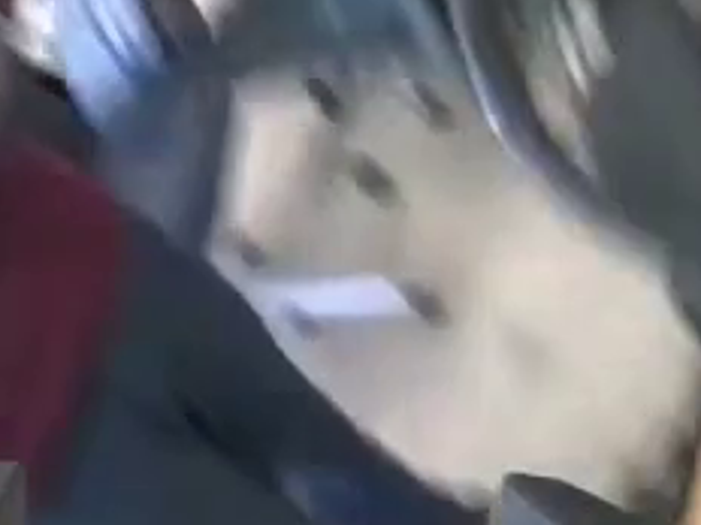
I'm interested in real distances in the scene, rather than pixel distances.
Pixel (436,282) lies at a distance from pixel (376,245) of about 204 mm.
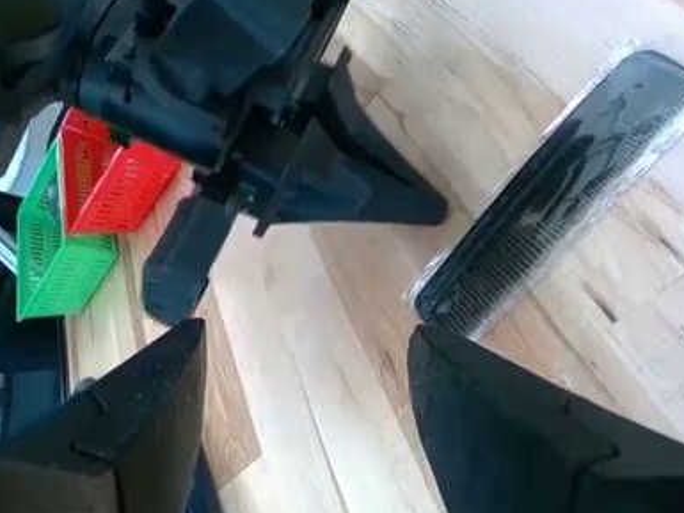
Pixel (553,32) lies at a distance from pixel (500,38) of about 24 mm.
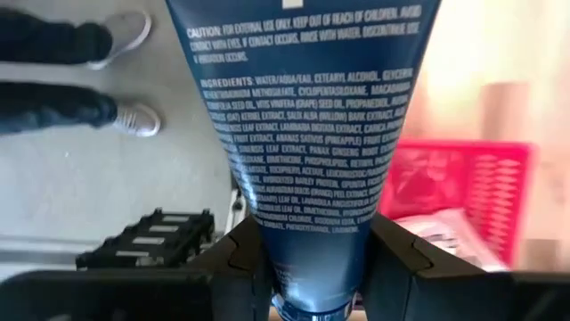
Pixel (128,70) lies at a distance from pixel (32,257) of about 1038 mm.
